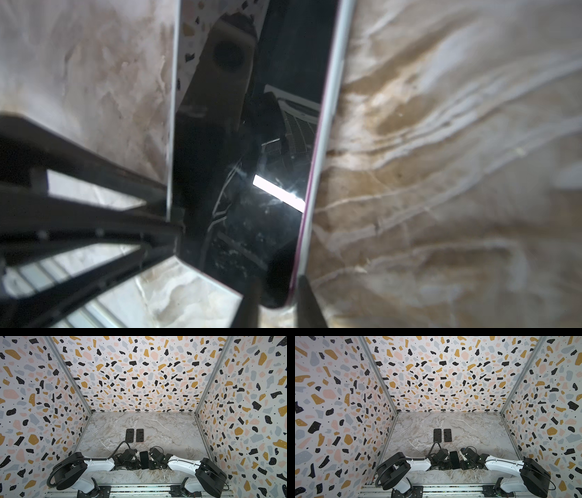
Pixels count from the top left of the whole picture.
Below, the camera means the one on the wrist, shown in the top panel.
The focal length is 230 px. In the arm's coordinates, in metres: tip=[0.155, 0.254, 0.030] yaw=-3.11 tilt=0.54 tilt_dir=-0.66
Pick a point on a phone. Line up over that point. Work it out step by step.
Phone: at (238, 165)
Spot straight below the gripper: (285, 276)
Offset right in the image: about -0.023 m
Offset up in the image: about 0.044 m
Image right, in the arm's axes = (cos(yaw), sin(yaw)) = (cos(-3.11), sin(-3.11)) = (-1.000, -0.032)
Image up, in the arm's axes = (-sin(yaw), cos(yaw)) = (0.032, -1.000)
Move = offset right * image right + offset up * image up = -0.023 * (-1.000, -0.032) + 0.044 * (0.032, -1.000) = (0.024, -0.043) m
Target = tip + move = (0.155, 0.254) + (0.024, -0.043) = (0.179, 0.211) m
Length of the move = sqrt(0.024^2 + (-0.043)^2) = 0.049 m
Already lined up (within 0.02 m)? 0.049 >= 0.02, so no
